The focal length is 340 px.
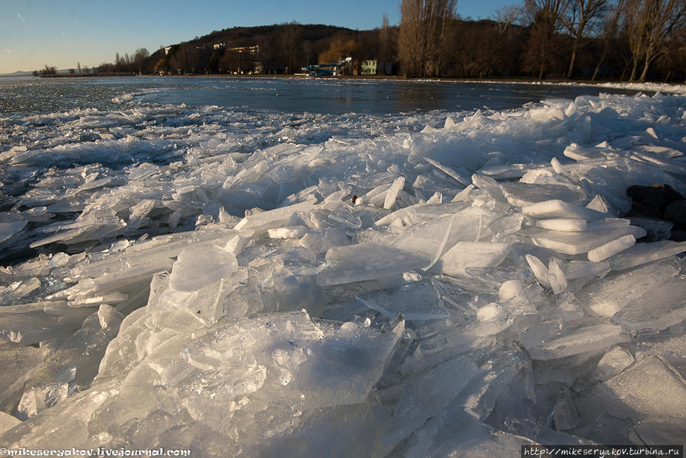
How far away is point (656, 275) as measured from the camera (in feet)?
3.24

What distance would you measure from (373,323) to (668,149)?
11.8 ft

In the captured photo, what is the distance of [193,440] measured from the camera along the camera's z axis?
610 mm

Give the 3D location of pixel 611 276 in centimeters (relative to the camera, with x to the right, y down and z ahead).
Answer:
(87, 15, 110)

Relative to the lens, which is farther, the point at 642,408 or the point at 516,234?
the point at 516,234

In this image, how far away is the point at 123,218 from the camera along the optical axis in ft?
7.09

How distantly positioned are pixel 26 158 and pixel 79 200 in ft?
5.82

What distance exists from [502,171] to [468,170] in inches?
11.5

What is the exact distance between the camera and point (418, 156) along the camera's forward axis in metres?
2.58

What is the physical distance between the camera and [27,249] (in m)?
1.87

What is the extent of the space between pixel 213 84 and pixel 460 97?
18.8 metres

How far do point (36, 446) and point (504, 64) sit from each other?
41661mm

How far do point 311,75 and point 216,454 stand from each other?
1923 inches

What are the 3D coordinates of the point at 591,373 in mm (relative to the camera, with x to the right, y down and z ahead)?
(599, 349, 815)

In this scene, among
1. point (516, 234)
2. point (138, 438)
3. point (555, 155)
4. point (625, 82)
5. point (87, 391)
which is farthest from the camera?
point (625, 82)

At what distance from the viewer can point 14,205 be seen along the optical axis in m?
2.43

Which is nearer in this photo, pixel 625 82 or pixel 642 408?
pixel 642 408

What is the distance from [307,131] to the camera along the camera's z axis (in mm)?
4863

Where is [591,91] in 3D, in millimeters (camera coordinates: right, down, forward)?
(10779, -5942, 14641)

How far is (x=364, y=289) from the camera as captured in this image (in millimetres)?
1116

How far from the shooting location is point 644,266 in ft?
3.52

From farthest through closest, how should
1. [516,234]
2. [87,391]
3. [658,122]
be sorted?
[658,122]
[516,234]
[87,391]

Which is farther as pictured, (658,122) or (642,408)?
(658,122)
